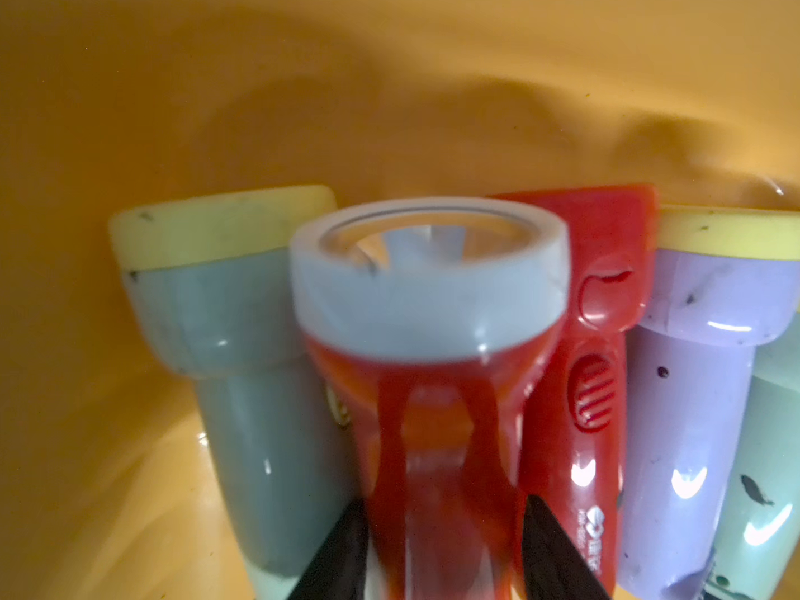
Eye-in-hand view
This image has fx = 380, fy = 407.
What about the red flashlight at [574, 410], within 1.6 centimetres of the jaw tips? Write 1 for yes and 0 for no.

0

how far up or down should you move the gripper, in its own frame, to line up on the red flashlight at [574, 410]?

2.2 centimetres up

